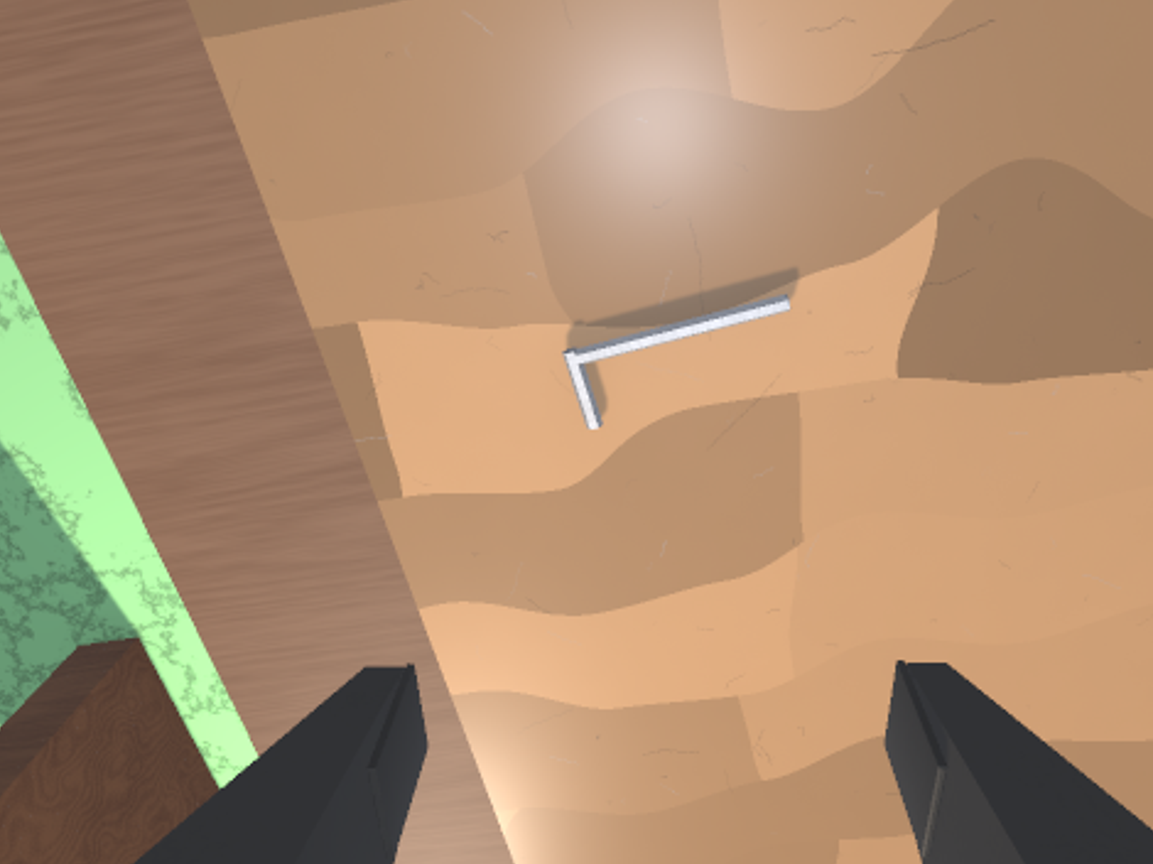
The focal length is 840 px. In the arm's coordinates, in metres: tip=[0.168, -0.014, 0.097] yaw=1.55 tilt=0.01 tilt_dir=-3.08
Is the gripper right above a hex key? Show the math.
Hex key: pixel (653, 339)
Going straight down, the gripper lands at: (651, 376)
Gap right in the image ≈ 0.000 m
Gap up in the image ≈ 0.013 m
Image right, in the arm's axes = (cos(yaw), sin(yaw)) = (cos(1.55), sin(1.55)) = (0.021, 1.000)
Image up, in the arm's axes = (-sin(yaw), cos(yaw)) = (-1.000, 0.021)
Move = gap right * image right + gap up * image up = 0.000 * (0.021, 1.000) + 0.013 * (-1.000, 0.021) = (-0.013, 0.000) m
Target = tip + move = (0.168, -0.014) + (-0.013, 0.000) = (0.155, -0.014) m
Distance to move = sqrt((-0.013)^2 + 0.000^2) = 0.013 m
Lined up (within 0.02 m)? 0.013 < 0.02, so yes
